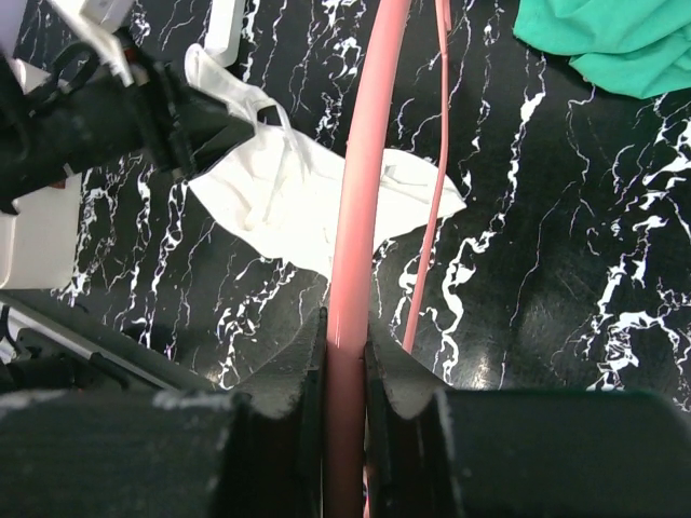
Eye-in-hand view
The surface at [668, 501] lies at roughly 1 inch from the camera.
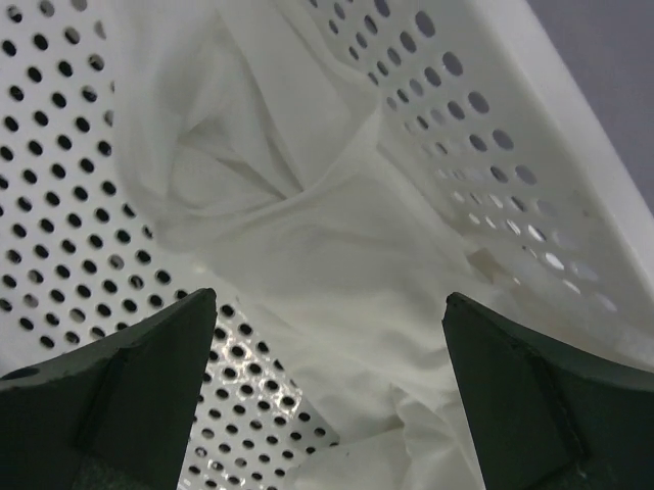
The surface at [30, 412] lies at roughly 2 inches from the camera.
